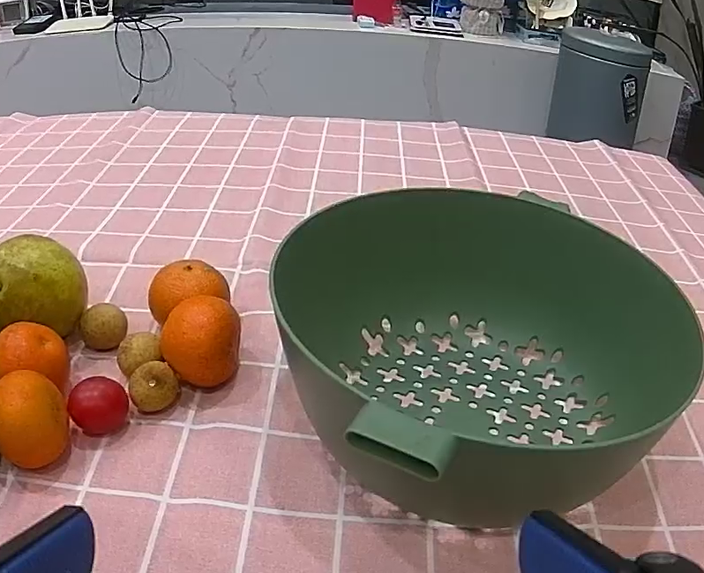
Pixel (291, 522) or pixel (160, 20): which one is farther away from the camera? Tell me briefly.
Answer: Looks like pixel (160, 20).
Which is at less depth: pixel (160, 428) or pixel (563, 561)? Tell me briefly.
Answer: Closer: pixel (563, 561)
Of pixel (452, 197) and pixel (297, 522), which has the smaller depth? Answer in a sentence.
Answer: That's pixel (297, 522).
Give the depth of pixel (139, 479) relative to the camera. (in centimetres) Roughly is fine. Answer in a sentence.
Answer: Pixel (139, 479) sits about 27 centimeters away.
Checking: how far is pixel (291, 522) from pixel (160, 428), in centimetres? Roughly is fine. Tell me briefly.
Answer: Just about 8 centimeters.
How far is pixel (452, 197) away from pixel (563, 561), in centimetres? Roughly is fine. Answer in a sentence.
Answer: They're about 27 centimeters apart.
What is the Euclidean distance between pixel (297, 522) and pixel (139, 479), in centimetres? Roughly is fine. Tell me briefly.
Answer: Looks like 7 centimeters.
